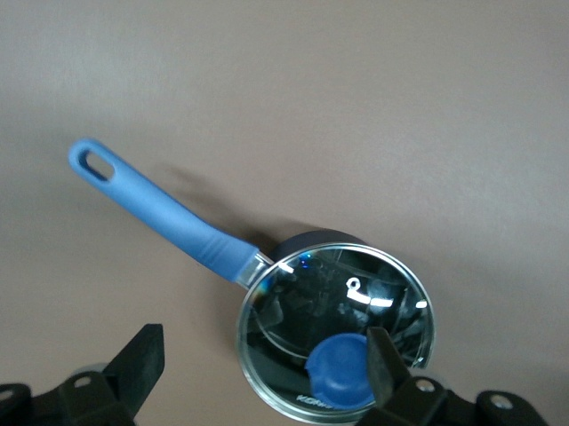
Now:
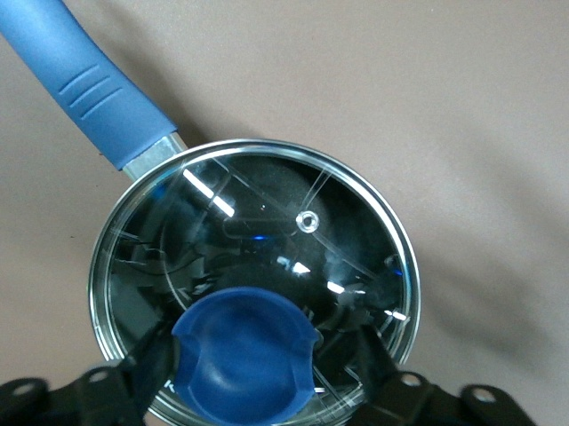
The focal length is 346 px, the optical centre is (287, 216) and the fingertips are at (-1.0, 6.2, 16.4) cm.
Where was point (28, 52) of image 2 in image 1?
[180, 241]
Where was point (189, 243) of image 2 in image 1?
[288, 317]
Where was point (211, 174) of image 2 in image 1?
[290, 273]
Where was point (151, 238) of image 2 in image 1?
[262, 318]
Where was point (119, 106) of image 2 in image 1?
[229, 251]
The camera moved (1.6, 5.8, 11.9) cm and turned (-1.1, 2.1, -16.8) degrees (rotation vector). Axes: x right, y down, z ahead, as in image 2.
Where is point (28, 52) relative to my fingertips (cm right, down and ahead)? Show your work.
Match in image 1: (180, 241)
Lens distortion: small
Corrected for the turn = (180, 241) rotated by (1.1, -2.1, 16.8) degrees = (164, 200)
Shift in y = 200 − 52 = 148 px
Pixels from centre = 200 − 216 = -16 px
Depth = (focal length × move down − pixels from centre × move ahead) ÷ shift = (346 × 5.8 − (-16) × 11.9) ÷ 148 = (2006.8 − (-190.4)) ÷ 148 = 2197.2 ÷ 148 = 14.8 cm
Right of the camera ≈ -11.2 cm
Down from the camera ≈ -7.2 cm
Offset = (right, down, depth) − fingertips = (-11.2, -7.2, 14.8) − (-1.0, 6.2, 16.4) = (-10.2, -13.4, -1.6) cm
Between the fingers? no
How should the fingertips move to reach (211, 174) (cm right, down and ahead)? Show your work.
Match in image 1: (290, 273)
Lens distortion: small
Corrected for the turn = (290, 273) rotated by (1.1, -2.1, 16.8) degrees = (262, 263)
Shift in y = 263 − 174 = 89 px
Pixels from centre = 263 − 216 = 47 px
Depth = (focal length × move down − pixels from centre × move ahead) ÷ shift = (346 × 5.8 − 47 × 11.9) ÷ 89 = (2006.8 − 559.3) ÷ 89 = 1447.5 ÷ 89 = 16.3 cm
Right of the camera = (x − centre x) × depth ÷ focal length = (211 − 287) × 16.3 ÷ 346 = -3.6 cm
Down from the camera = (y − centre y) × depth ÷ focal length = (174 − 216) × 16.3 ÷ 346 = -2.0 cm
Offset = (right, down, depth) − fingertips = (-3.6, -2.0, 16.3) − (-1.0, 6.2, 16.4) = (-2.6, -8.2, -0.1) cm
Between the fingers? no
